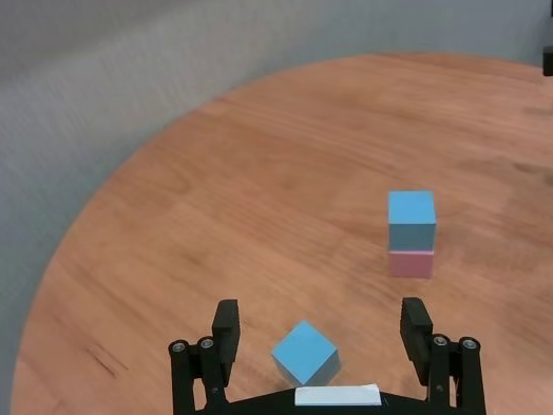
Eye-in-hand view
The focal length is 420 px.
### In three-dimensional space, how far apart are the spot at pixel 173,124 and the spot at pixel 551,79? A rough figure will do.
approximately 43 cm

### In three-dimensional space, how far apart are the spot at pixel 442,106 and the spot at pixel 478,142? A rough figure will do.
approximately 7 cm

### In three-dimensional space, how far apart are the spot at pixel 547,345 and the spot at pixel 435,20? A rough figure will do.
approximately 64 cm

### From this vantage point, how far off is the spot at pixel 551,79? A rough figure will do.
approximately 43 cm

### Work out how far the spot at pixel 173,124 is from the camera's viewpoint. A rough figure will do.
approximately 51 cm

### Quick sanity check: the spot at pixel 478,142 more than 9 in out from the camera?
yep

